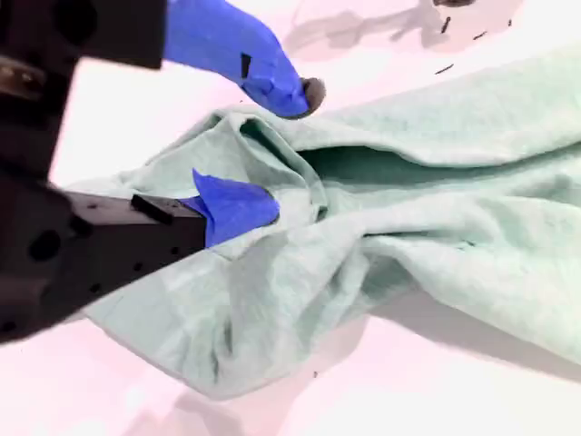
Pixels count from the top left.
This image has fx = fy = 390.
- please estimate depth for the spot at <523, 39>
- 8.4 in.
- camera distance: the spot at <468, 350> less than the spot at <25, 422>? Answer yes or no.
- Yes.
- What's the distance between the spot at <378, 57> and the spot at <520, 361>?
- 7.9 in.
